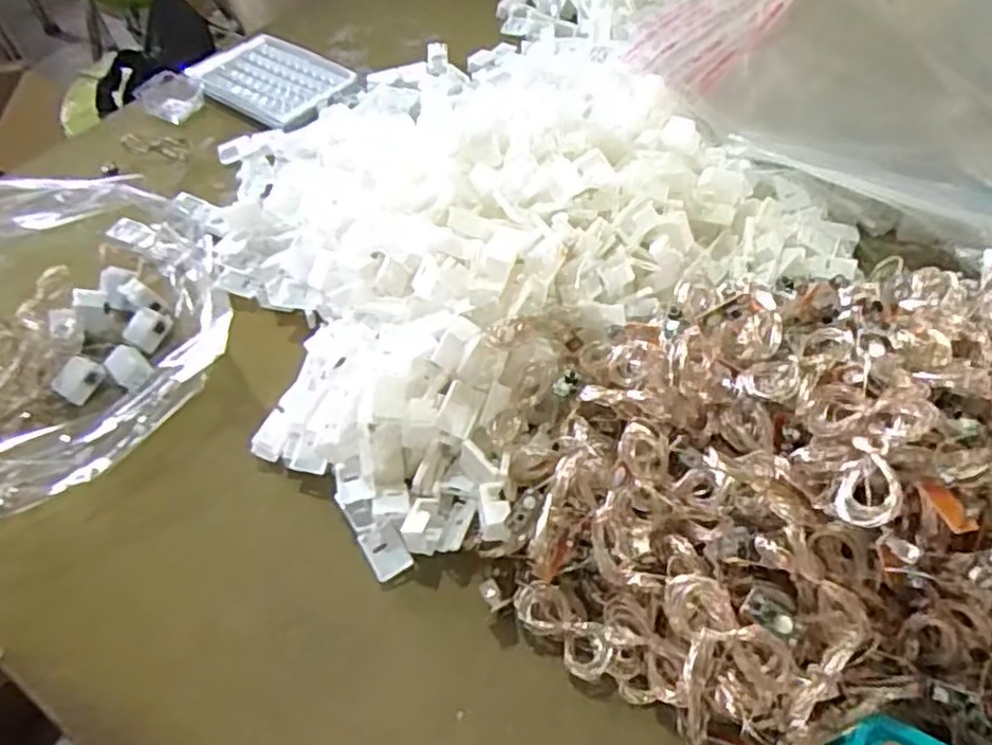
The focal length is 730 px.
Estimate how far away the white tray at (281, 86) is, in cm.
66.4
